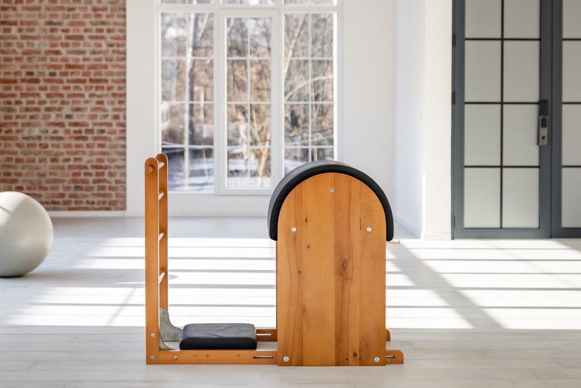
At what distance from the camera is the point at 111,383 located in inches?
146

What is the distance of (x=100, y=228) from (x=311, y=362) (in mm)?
5596

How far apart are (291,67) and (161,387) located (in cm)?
708

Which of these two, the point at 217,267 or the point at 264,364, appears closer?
the point at 264,364

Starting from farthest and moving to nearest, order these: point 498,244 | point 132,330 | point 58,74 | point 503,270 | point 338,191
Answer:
point 58,74 → point 498,244 → point 503,270 → point 132,330 → point 338,191

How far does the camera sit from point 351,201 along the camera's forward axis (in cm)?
394

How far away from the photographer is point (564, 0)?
8.37 metres

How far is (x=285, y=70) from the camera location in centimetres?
1034

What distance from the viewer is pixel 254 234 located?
8.65 meters

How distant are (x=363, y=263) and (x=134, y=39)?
6.80 metres

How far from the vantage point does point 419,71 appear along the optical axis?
875 cm

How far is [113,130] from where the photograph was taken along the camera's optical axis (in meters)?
10.2

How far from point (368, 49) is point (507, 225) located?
9.18ft

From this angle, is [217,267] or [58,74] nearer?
[217,267]

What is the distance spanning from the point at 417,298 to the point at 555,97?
3.64 metres

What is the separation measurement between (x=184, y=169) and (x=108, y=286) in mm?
4480

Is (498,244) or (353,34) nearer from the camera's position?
(498,244)

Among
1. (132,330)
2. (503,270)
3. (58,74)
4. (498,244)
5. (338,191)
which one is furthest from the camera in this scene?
(58,74)

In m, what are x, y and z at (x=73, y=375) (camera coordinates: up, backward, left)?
(-0.77, -3.82, 0.92)

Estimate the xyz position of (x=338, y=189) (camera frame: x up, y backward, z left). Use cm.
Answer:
(2, -394, -21)

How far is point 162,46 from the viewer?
1027 centimetres

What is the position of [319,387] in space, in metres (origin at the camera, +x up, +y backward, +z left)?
(-0.78, -3.66, -0.12)

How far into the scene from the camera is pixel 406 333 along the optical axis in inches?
183
